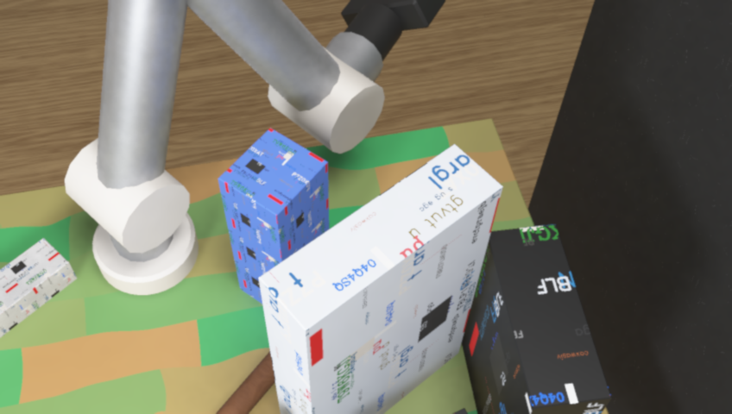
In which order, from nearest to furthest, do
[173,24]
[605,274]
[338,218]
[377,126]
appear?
[173,24]
[338,218]
[605,274]
[377,126]

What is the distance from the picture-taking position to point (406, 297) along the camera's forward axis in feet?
2.19

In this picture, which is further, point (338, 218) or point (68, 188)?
point (338, 218)

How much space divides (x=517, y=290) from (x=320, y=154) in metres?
0.40

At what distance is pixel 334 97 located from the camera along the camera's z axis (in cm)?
85.7

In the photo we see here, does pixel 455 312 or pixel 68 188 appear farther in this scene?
pixel 68 188

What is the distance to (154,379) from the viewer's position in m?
0.87

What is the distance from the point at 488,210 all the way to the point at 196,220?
0.43 meters

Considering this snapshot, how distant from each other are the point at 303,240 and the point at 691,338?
1.341ft

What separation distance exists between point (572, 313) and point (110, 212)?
43.9 centimetres

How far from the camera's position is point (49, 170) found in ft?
7.15

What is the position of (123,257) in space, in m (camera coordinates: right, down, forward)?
(-0.260, 0.054, 0.912)

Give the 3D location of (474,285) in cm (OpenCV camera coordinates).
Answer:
(9.8, 7.1, 77.2)

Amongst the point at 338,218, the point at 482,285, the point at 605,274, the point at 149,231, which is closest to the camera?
the point at 482,285

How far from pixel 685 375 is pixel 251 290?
1.533 feet

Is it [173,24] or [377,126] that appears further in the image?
[377,126]

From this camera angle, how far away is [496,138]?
1.06 meters

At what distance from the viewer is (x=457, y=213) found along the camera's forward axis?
0.63m

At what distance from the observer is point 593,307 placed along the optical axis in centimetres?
111.4

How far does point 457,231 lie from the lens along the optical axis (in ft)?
2.12

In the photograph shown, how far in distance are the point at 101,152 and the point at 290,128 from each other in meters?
1.48

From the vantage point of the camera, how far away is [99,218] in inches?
32.77

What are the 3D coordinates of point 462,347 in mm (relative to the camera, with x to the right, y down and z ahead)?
(102, 148, 900)
